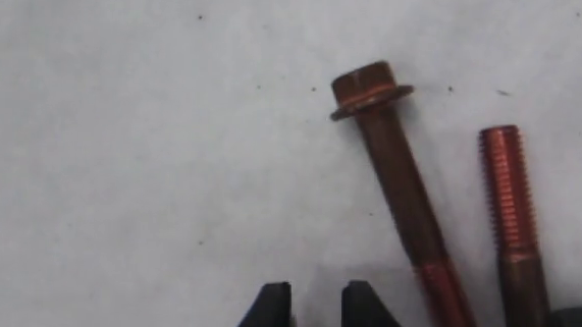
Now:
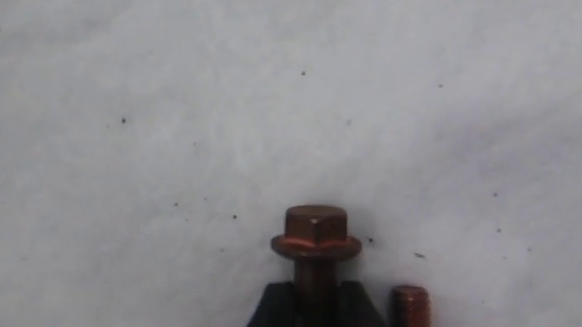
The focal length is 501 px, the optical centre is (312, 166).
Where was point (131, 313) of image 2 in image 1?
[235, 195]
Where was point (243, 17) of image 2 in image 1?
out of view
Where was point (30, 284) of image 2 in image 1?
[147, 182]
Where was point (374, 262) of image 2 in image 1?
[457, 110]
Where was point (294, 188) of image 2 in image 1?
[364, 51]
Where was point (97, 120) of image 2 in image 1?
[178, 24]
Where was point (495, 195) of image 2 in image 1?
[578, 15]
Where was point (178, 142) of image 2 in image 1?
[251, 28]
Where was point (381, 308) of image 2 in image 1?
[470, 156]
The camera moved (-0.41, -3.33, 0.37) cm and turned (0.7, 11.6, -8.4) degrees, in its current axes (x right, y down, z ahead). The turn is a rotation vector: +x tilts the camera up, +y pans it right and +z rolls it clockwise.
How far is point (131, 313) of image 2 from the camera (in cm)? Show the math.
Same point in image 1: (235, 195)
Lens distortion: small
With the camera's turn undone = (235, 195) rotated by (-0.7, -11.6, 8.4) degrees = (122, 183)
Shift in y = 183 - 313 = -130 px
Pixels from centre = 183 - 166 = 17 px
Depth = (focal length * move down - pixels from centre * move ahead) / shift = (501 * (-3.33) - 17 * 0.37) / (-130) = (-1668.33 - 6.29) / (-130) = -1674.62 / (-130) = 12.9 cm
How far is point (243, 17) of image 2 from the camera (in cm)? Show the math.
Same point in image 1: out of view, so can't triangulate
Estimated depth ~ 12.4 cm
